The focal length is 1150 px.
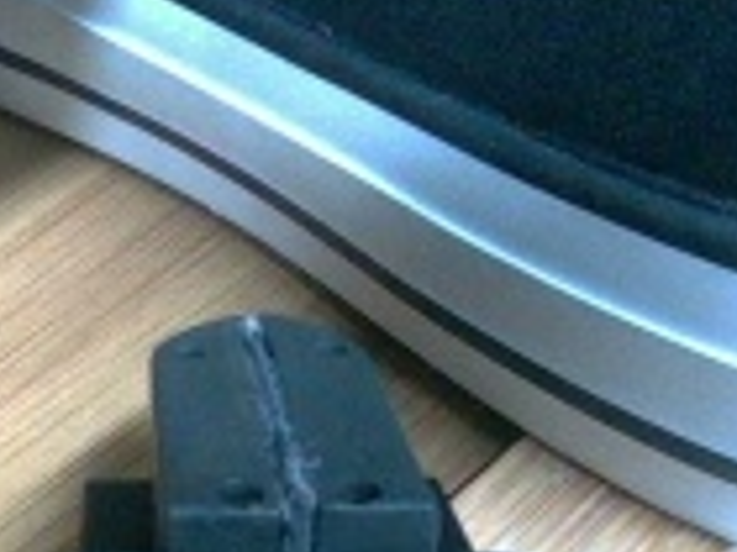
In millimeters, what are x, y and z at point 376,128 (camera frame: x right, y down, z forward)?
(0, -15, 124)

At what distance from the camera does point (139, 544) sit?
0.08 m

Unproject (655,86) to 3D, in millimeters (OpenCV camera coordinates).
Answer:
(27, -18, 120)

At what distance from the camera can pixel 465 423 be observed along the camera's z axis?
0.441ft

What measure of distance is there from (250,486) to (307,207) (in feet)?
0.19

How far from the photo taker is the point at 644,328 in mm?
117

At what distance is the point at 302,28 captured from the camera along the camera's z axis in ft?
0.41

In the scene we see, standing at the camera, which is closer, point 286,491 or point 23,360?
point 286,491

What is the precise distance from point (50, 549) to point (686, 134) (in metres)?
0.07

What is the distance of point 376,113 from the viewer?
0.12 m

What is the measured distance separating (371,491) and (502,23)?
6.2cm

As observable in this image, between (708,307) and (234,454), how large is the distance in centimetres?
5.3

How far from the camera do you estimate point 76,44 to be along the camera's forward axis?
13.7 centimetres

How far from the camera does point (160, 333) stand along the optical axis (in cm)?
12.8

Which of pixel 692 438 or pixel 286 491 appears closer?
pixel 286 491

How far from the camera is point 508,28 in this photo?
12.5 centimetres

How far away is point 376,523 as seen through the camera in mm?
78

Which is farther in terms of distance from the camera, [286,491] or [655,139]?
[655,139]

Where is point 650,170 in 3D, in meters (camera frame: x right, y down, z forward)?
(0.026, -0.010, 0.116)

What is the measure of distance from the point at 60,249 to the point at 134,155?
0.049ft

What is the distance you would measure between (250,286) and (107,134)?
28 mm
